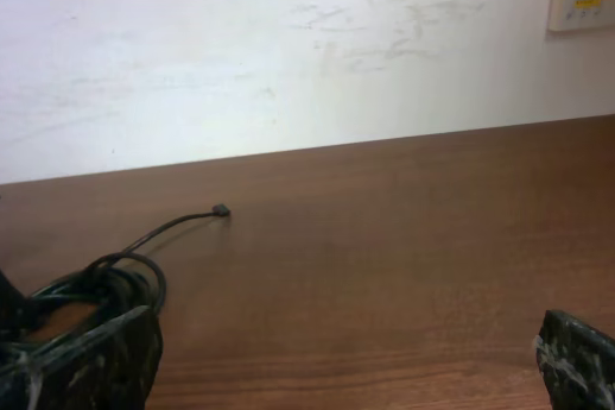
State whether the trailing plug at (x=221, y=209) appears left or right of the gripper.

Left

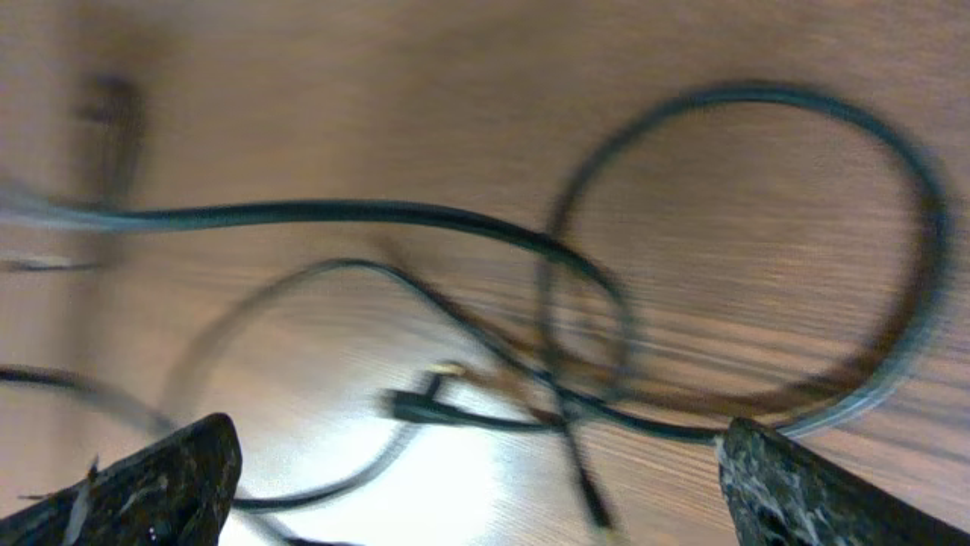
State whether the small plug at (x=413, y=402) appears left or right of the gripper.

Left

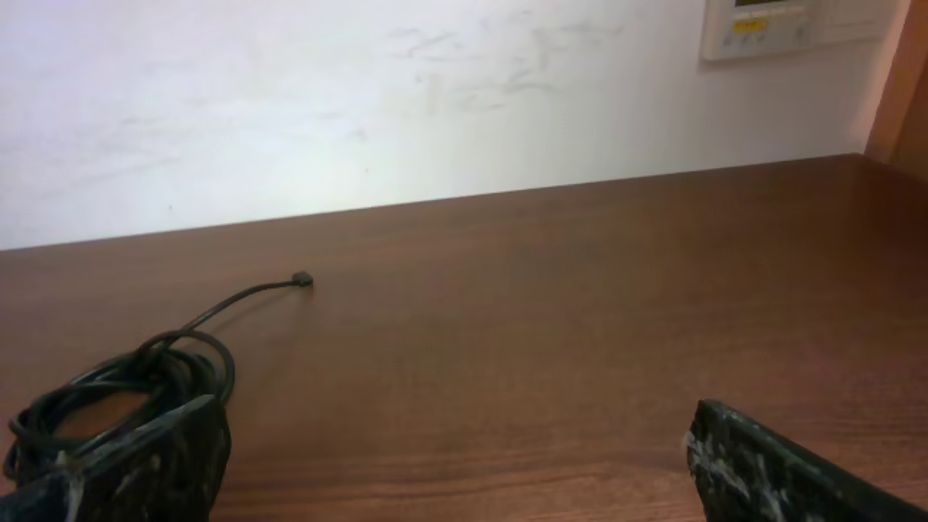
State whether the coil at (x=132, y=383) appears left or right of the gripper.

Left

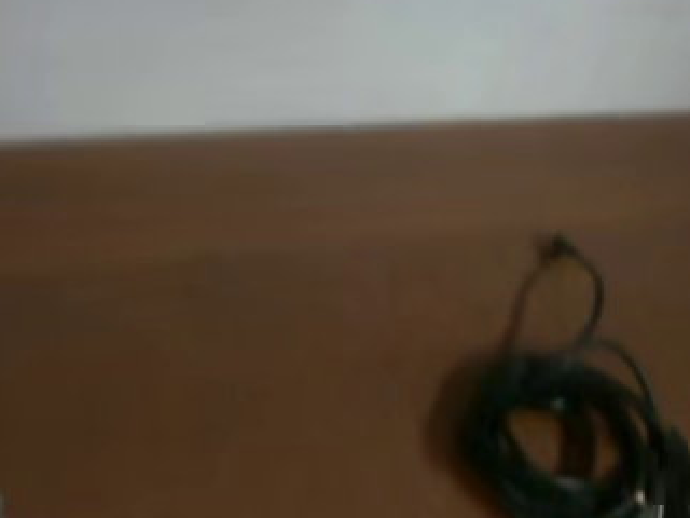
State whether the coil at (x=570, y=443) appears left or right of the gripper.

Right

